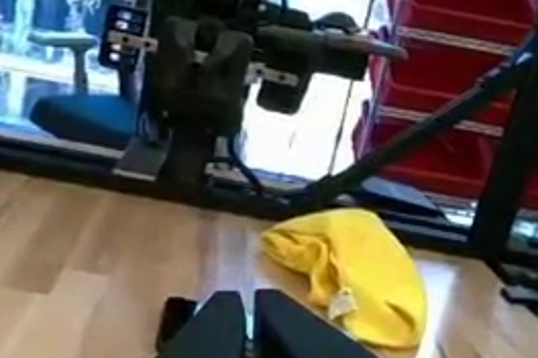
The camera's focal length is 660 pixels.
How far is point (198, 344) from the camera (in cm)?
8.2
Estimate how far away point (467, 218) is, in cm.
85.4
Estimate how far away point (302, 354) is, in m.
0.081
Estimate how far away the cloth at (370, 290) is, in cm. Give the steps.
Actual size ≈ 17.1 cm
Edge pixels: (295, 215), (423, 343)
Apparent size = √((423 - 295)² + (343 - 215)²) = 181 px
Depth = focal length × actual size / apparent size = 660 × 17.1 / 181 = 62.4 cm
